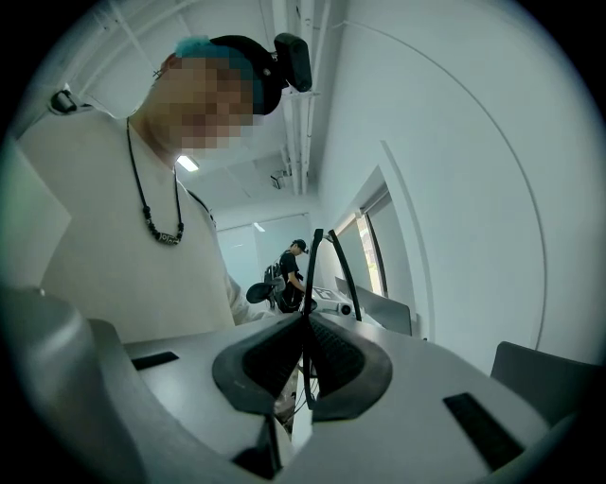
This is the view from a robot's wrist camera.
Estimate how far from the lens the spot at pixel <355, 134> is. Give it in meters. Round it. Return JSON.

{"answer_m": 0.90}

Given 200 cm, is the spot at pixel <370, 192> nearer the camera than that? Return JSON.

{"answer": true}

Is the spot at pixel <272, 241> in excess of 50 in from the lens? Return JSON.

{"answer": true}

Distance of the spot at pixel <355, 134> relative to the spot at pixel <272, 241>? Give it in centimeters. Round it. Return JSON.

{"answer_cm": 252}

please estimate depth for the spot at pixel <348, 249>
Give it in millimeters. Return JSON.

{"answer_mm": 2136}

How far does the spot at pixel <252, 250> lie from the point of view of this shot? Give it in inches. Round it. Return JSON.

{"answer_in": 119}

